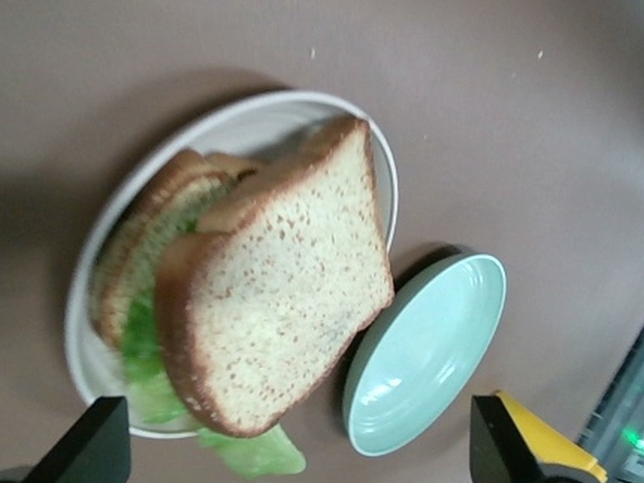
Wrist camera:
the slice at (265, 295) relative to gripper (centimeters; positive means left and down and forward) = 2.3, -0.5, 10.1
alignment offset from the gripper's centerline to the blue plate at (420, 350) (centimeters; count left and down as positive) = -8.4, 11.5
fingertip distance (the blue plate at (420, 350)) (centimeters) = 37.8
